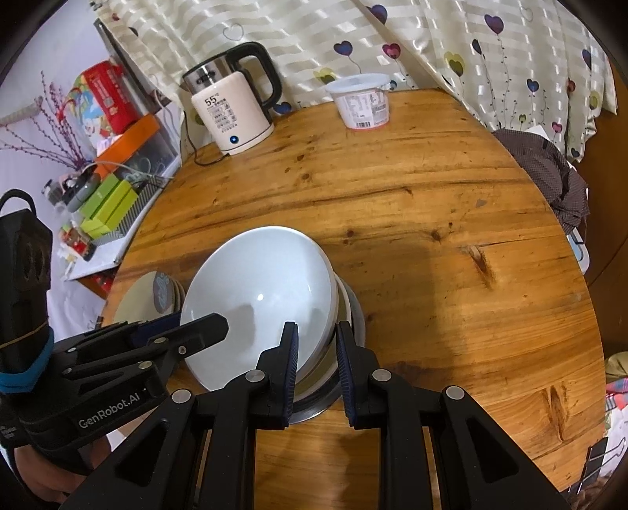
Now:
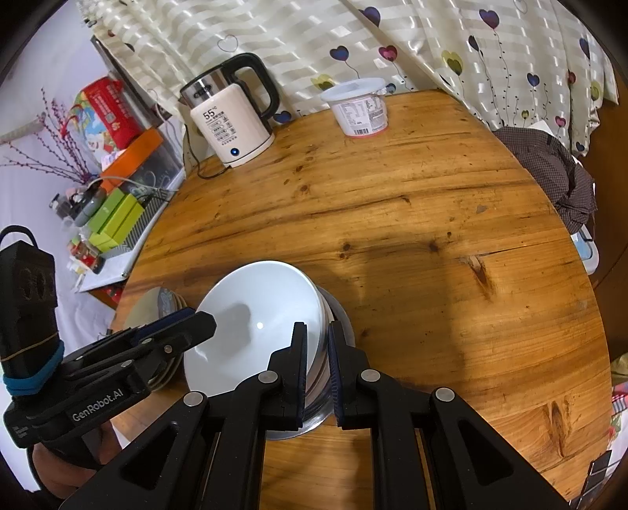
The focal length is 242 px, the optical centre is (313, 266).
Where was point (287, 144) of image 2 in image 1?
[287, 135]
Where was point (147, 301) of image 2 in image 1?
[142, 286]
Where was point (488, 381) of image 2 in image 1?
[489, 365]
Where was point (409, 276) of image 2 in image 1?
[413, 263]
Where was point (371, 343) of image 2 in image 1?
[376, 327]
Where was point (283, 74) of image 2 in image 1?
[286, 65]
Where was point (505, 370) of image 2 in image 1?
[506, 354]
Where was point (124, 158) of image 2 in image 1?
[120, 143]
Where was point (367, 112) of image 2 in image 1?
[371, 105]
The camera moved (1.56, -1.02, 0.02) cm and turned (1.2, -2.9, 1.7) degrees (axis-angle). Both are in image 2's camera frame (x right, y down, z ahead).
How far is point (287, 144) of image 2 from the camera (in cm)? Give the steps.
Match in image 1: (287, 135)
Lens distortion: too large to triangulate
Estimated depth ≈ 46.9 cm
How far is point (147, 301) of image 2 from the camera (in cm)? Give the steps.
Match in image 1: (142, 286)
Lens distortion: too large to triangulate
Estimated depth ≈ 29.5 cm
